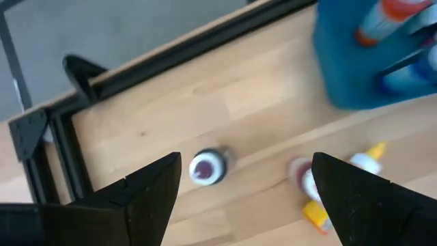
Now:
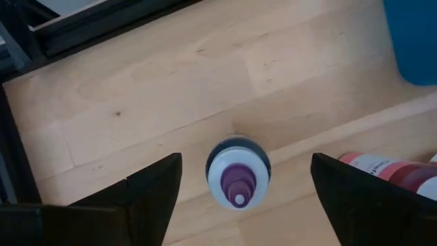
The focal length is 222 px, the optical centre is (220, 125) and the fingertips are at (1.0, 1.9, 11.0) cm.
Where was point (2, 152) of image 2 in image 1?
[73, 160]
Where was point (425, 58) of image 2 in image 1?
[345, 91]
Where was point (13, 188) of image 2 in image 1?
[79, 183]
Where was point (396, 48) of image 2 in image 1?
[327, 84]
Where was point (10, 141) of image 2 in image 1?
[77, 154]
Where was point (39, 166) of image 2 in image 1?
[93, 169]
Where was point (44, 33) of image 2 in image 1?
[98, 86]
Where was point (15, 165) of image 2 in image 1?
[79, 169]
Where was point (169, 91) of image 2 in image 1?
[175, 118]
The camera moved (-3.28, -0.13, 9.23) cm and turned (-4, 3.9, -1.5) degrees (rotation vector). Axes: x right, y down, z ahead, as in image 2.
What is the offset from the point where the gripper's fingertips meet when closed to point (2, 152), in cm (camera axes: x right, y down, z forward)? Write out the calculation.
In image 1: (73, 160)
Lens distortion: small
Corrected for the turn = (73, 160) rotated by (4, -3.9, 1.5) degrees = (51, 141)
Shift in x = 51 - 2 = 49 px
Pixels from centre = 51 - 220 = -169 px
Depth = (focal length * move right - pixels from centre * move ahead) / shift = (222 * (-3.28) - (-169) * 9.23) / 49 = (-728.16 - (-1559.87)) / 49 = 831.71 / 49 = 17.0 cm
Right of the camera ≈ -16.9 cm
Down from the camera ≈ 2.1 cm
Offset = (right, down, depth) - fingertips = (-16.9, 2.1, 17.0) - (1.0, 1.9, 11.0) = (-17.9, 0.2, 6.0) cm
Between the fingers? no
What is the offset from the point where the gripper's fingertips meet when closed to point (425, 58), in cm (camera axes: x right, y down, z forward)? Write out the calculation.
In image 1: (345, 91)
Lens distortion: small
Corrected for the turn = (345, 91) rotated by (4, -3.9, 1.5) degrees = (328, 79)
Shift in x = 328 - 425 = -97 px
Pixels from centre = 328 - 220 = 108 px
Depth = (focal length * move right - pixels from centre * move ahead) / shift = (222 * (-3.28) - 108 * 9.23) / (-97) = (-728.16 - 996.84) / (-97) = -1725 / (-97) = 17.8 cm
Right of the camera ≈ 16.7 cm
Down from the camera ≈ -5.4 cm
Offset = (right, down, depth) - fingertips = (16.7, -5.4, 17.8) - (1.0, 1.9, 11.0) = (15.7, -7.3, 6.8) cm
Between the fingers? no
